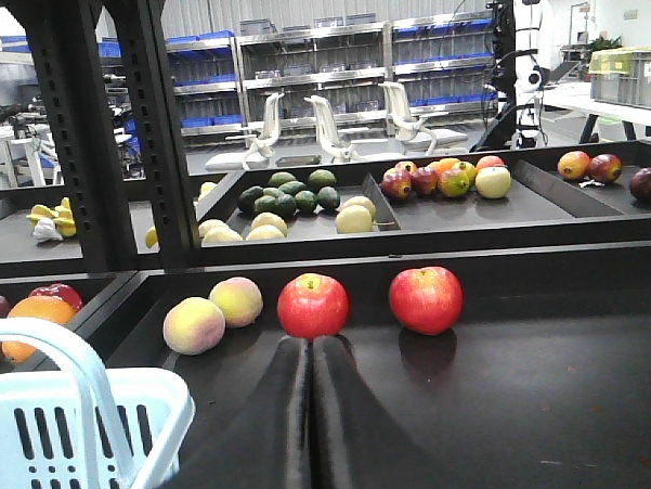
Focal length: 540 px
<question>Side of the basket at column 59, row 452 with respect to the end effector: left or right?</question>
<answer>Left</answer>
<question>How much farther forward along the tool axis is the basket at column 59, row 452 than the fingertips?</question>
<answer>About 9.4 in</answer>
